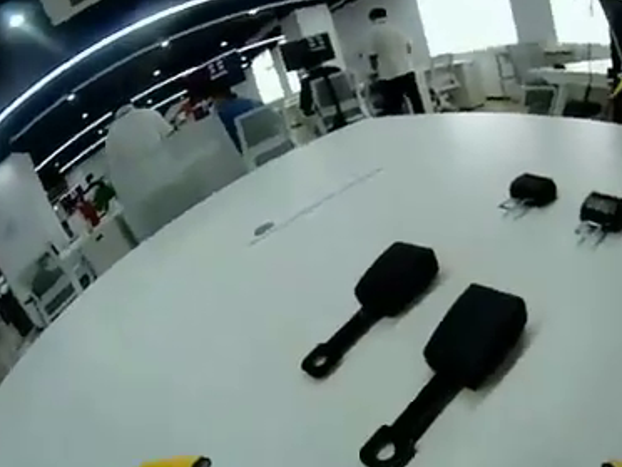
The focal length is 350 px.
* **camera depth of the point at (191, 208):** 1.168 metres
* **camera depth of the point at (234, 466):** 0.230 metres
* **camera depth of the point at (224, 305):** 0.449 metres
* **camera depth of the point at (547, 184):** 0.328 metres
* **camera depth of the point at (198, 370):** 0.358 metres
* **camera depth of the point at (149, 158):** 1.152 metres
